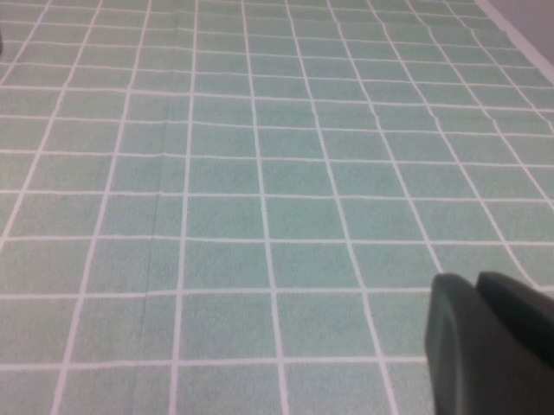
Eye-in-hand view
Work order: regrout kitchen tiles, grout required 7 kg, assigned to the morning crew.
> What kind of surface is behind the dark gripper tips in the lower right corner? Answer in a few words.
a pale green surface with grid lines
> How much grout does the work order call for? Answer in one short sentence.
The work order calls for 7 kg of grout.
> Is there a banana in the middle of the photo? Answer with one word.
No
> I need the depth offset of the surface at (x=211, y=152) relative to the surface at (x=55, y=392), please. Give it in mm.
136 mm behind.
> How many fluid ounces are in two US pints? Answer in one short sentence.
Two US pints hold 32 US fluid ounces.
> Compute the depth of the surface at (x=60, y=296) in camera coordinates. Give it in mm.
Looks like 259 mm.
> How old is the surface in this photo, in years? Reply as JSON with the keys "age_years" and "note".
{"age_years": null, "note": "The photo can't show how old the surface is."}
